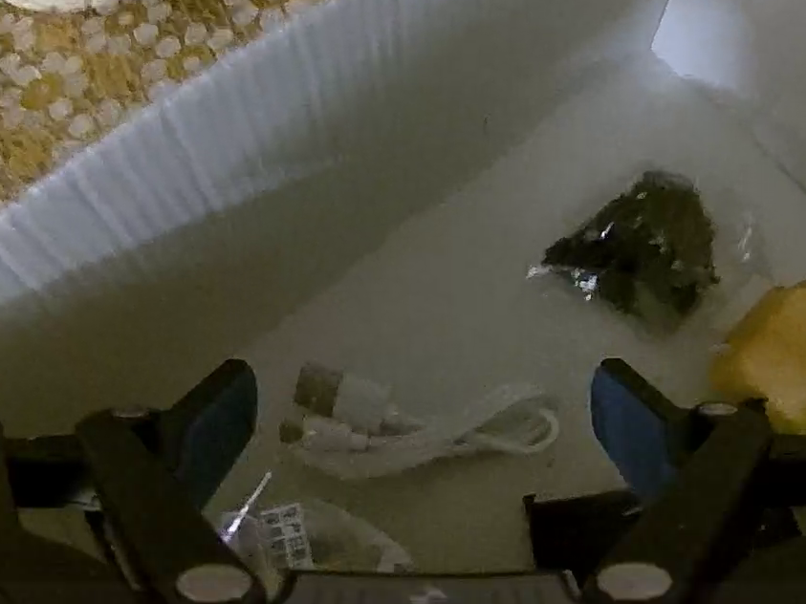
If you cut the picture in two and binned the half with the dark crumpled packet @ (643, 249), which half, left or right, did you bin?
Right.
If this photo were cut into a left photo and a right photo, which one, left or right, would the dark crumpled packet @ (643, 249) mostly fit into?
Right.
